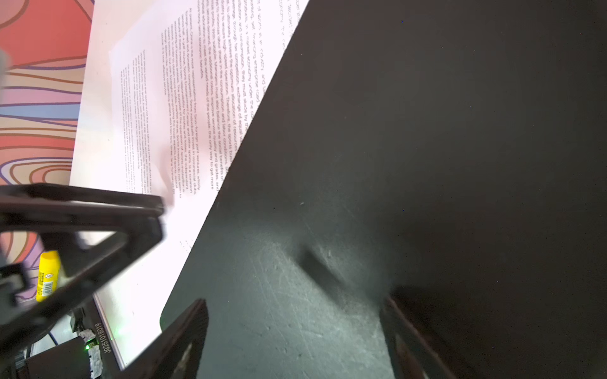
Along the gripper's forward direction, how far do the fingertips have left to the sheet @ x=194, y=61 (cm)?
=> 14.0
Is the sheet found on the right side of the jaws from the camera's view? Reply YES or NO.
=> NO.
Am I supposed to move up or down in my camera frame to point at the sheet?
=> up
